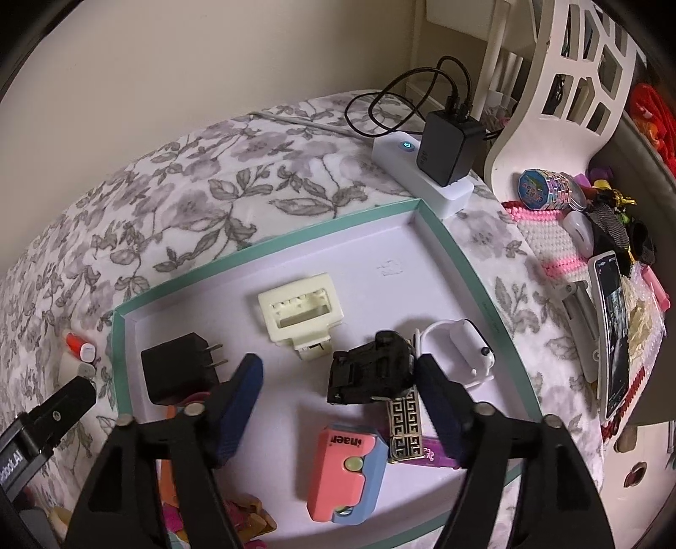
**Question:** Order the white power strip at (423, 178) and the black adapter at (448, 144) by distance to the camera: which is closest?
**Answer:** The black adapter

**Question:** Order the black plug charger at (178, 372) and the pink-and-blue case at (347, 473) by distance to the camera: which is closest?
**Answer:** The pink-and-blue case

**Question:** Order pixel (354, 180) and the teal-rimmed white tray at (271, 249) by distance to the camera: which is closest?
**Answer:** The teal-rimmed white tray at (271, 249)

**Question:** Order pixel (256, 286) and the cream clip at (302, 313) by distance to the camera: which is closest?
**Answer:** The cream clip at (302, 313)

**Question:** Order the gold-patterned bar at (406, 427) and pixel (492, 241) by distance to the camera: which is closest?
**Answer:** The gold-patterned bar at (406, 427)

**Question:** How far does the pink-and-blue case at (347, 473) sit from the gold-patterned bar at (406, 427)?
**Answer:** 0.044 meters

